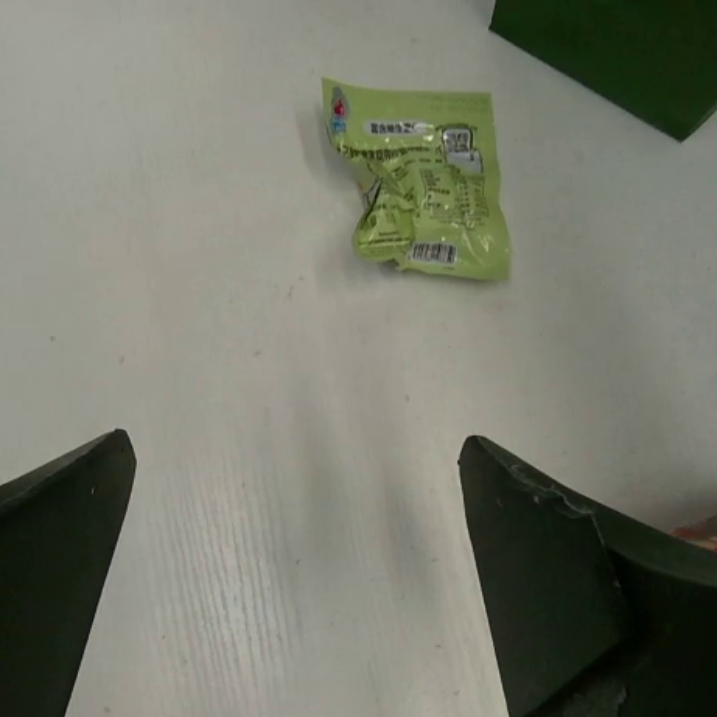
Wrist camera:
[request] which way to nudge the arm for the small green packet, left or right
Tell me briefly.
[reply] My answer: right.
[request] Question for the scene: gripper goes 35 centimeters ahead in its facing direction — is the small green packet still beyond it? (yes/no)
[reply] No
